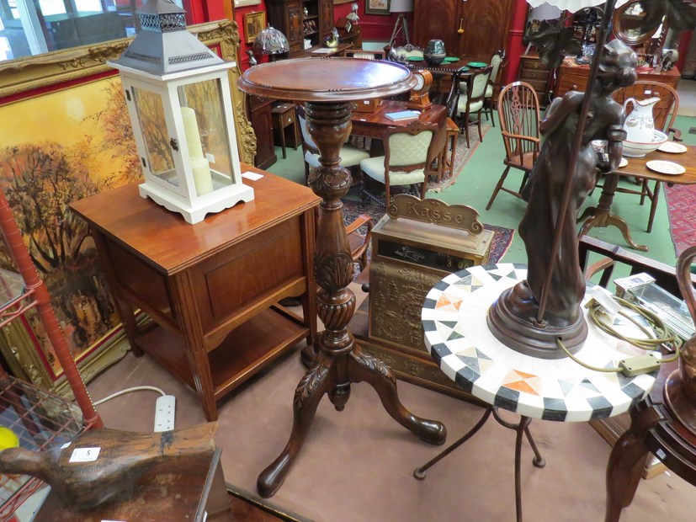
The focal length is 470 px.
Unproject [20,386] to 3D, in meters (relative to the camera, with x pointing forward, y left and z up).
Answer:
(1.46, 1.01, -0.39)

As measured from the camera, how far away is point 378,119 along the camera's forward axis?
141 inches

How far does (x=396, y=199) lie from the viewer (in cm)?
179

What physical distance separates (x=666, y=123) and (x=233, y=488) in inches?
170

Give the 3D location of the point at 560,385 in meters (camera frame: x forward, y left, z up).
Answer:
(1.04, -0.47, -0.28)

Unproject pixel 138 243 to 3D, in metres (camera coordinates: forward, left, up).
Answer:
(1.53, 0.68, 0.06)

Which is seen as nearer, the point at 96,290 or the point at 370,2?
the point at 96,290

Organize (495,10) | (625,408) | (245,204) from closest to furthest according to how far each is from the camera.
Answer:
(625,408), (245,204), (495,10)

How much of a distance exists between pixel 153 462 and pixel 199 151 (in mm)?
977

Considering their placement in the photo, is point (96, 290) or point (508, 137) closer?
point (96, 290)

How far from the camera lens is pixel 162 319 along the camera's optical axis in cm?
172

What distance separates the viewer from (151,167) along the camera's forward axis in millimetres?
1747

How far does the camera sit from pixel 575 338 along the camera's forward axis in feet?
3.73

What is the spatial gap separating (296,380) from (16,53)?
1.61m

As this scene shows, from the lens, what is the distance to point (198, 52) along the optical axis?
1.46 meters

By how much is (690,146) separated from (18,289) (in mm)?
3850

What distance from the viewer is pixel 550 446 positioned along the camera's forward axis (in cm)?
178

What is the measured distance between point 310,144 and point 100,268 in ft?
6.25

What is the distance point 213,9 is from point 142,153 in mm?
1243

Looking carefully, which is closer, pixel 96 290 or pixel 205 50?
pixel 205 50

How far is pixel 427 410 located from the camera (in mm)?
1946

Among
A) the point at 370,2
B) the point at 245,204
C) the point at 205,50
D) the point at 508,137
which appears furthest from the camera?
the point at 370,2

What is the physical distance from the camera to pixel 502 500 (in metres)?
1.60
